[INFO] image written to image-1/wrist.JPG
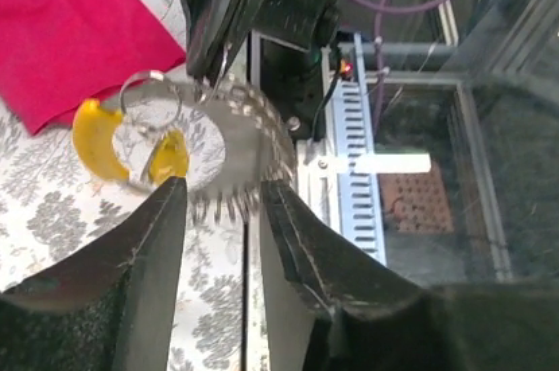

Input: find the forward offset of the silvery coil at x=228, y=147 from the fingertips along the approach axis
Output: About 1.1 inches
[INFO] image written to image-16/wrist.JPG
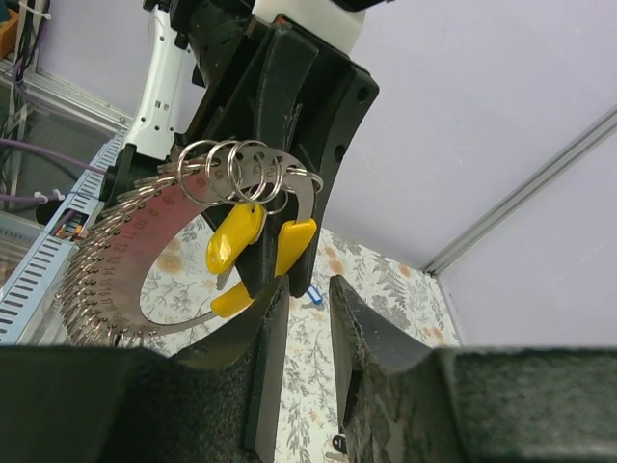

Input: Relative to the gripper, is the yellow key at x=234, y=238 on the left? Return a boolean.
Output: True
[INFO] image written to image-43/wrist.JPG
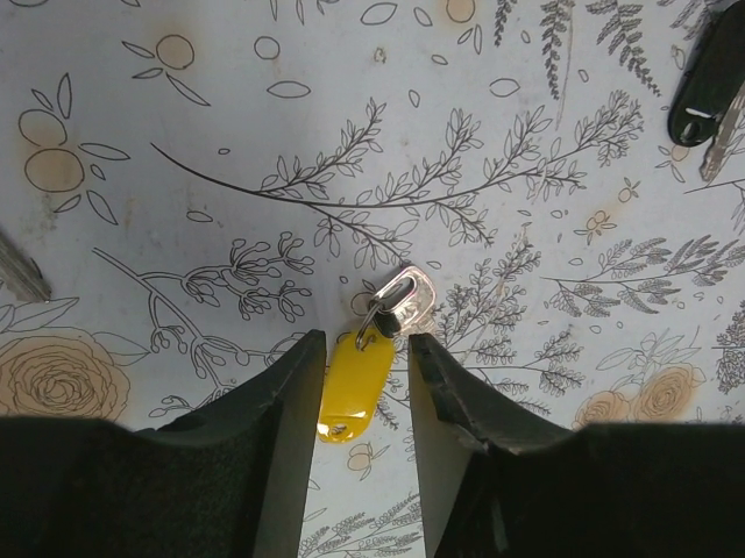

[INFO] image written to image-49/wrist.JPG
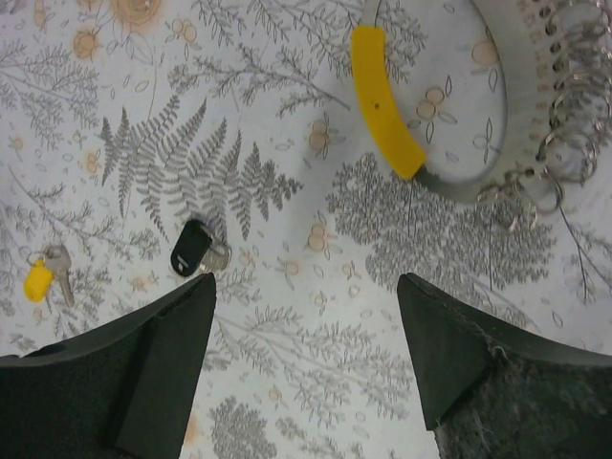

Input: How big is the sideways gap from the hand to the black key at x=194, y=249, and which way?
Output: Left: 3.0 inches
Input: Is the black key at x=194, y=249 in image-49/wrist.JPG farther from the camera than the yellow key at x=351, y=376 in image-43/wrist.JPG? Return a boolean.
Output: True
